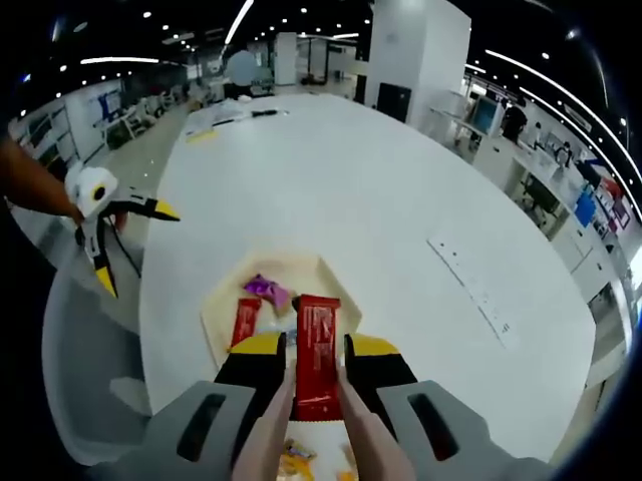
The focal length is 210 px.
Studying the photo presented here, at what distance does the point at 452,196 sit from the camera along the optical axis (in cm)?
53.6

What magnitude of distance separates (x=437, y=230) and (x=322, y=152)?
0.430m

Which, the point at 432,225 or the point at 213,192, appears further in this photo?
the point at 213,192

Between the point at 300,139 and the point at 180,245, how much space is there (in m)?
0.564

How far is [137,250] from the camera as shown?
34.3 cm

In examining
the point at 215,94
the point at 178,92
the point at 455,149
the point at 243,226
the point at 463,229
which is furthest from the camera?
the point at 178,92

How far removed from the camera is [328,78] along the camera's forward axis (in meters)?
4.969

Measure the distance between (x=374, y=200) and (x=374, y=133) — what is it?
51.8 centimetres

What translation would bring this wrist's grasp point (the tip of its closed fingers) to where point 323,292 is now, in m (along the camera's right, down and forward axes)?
(-0.003, 0.020, 0.189)

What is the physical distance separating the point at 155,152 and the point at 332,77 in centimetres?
512.2

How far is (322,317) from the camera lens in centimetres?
11.5

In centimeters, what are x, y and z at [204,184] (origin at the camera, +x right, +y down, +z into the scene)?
(-31.4, -15.8, 51.3)

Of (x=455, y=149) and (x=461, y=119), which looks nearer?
(x=461, y=119)

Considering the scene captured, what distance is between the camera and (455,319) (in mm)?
292

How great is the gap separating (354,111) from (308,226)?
3.411 ft

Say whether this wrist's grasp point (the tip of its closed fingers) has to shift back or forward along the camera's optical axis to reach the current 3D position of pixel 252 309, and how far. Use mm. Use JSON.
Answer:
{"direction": "forward", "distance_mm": 152}

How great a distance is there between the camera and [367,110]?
3.784 ft

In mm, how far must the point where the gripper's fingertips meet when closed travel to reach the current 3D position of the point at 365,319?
190

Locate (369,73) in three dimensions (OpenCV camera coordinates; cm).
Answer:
(77.5, -253.4, 238.3)

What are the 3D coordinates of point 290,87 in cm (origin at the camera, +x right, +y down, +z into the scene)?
(-80.5, -452.2, 498.9)

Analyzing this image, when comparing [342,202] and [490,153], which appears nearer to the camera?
[342,202]

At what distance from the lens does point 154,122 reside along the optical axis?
3970 mm

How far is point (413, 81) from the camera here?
1863 mm

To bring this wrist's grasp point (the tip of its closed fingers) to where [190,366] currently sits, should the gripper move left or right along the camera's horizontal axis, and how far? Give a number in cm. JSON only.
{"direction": "left", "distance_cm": 19.5}

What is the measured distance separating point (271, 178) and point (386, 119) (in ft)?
2.961

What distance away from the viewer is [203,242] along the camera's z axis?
38.1 cm

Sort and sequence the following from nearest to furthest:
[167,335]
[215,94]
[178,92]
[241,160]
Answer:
[167,335]
[241,160]
[215,94]
[178,92]
